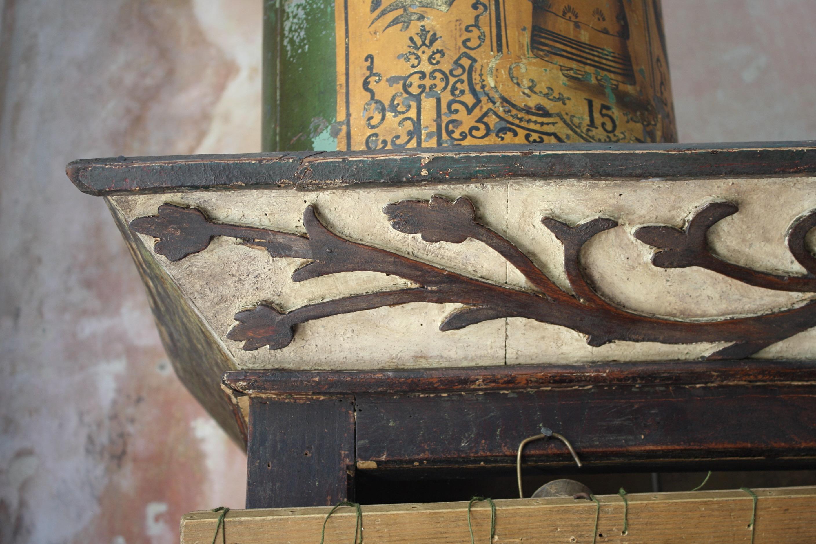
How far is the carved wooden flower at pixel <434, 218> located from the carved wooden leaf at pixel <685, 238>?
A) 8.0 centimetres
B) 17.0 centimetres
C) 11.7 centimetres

B) 17.0 centimetres

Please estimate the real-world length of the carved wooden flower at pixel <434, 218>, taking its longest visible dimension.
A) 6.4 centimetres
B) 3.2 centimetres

A) 6.4 centimetres

